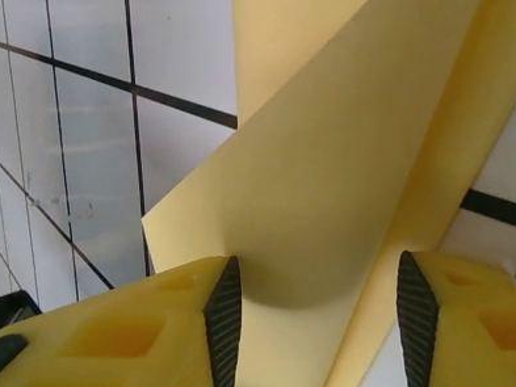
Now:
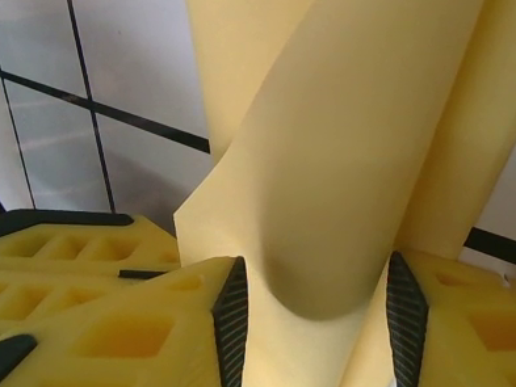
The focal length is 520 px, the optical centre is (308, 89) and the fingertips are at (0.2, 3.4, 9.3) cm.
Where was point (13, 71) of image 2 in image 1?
[64, 59]
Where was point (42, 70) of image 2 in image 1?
[92, 57]
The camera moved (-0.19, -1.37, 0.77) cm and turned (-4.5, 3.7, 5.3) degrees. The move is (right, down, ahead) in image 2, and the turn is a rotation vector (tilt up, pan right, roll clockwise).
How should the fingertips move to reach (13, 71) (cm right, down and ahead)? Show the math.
Match in image 1: (64, 59)
Lens distortion: small
With the camera's turn undone = (64, 59) rotated by (4.5, -3.7, -5.3) degrees = (16, 41)
Parallax in y = 41 - 71 = -30 px
Pixels from centre = 41 - 89 = -48 px
Depth = (focal length * move down - pixels from centre * move ahead) / parallax = (520 * (-1.37) - (-48) * 0.77) / (-30) = (-712.4 - (-36.96)) / (-30) = -675.44 / (-30) = 22.5 cm
Right of the camera = (x - centre x) * depth / focal length = (13 - 308) * 22.5 / 520 = -12.8 cm
Down from the camera = (y - centre y) * depth / focal length = (71 - 89) * 22.5 / 520 = -0.8 cm
Offset = (right, down, depth) - fingertips = (-12.8, -0.8, 22.5) - (0.2, 3.4, 9.3) = (-13.0, -4.2, 13.2) cm
Would the fingertips close on that exact spot? no
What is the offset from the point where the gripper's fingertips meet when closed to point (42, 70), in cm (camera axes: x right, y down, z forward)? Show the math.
Match in image 1: (92, 57)
Lens distortion: small
With the camera's turn undone = (92, 57) rotated by (4.5, -3.7, -5.3) degrees = (46, 37)
Parallax in y = 37 - 70 = -33 px
Pixels from centre = 37 - 89 = -52 px
Depth = (focal length * move down - pixels from centre * move ahead) / parallax = (520 * (-1.37) - (-52) * 0.77) / (-33) = (-712.4 - (-40.04)) / (-33) = -672.36 / (-33) = 20.4 cm
Right of the camera = (x - centre x) * depth / focal length = (42 - 308) * 20.4 / 520 = -10.4 cm
Down from the camera = (y - centre y) * depth / focal length = (70 - 89) * 20.4 / 520 = -0.7 cm
Offset = (right, down, depth) - fingertips = (-10.4, -0.7, 20.4) - (0.2, 3.4, 9.3) = (-10.6, -4.1, 11.1) cm
Would the fingertips close on that exact spot? no
